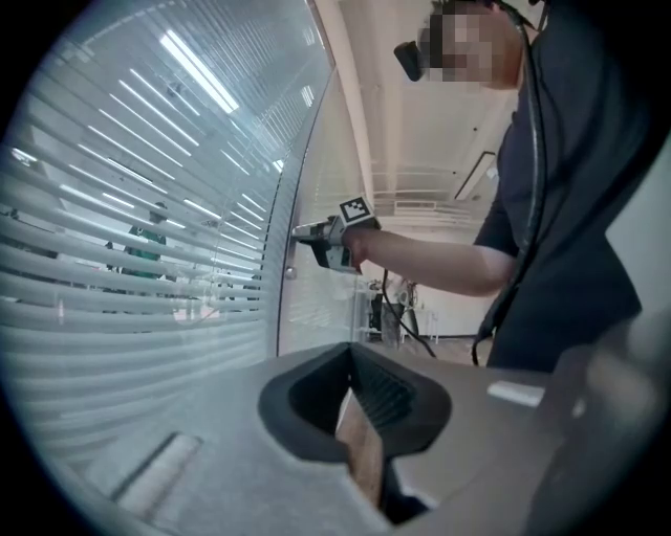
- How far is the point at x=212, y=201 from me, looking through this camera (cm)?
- 20.1 centimeters
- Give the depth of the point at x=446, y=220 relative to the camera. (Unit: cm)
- 295.3 centimeters
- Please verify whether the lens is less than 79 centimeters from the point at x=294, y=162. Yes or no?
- yes
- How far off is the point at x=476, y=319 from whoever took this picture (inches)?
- 113.3 inches
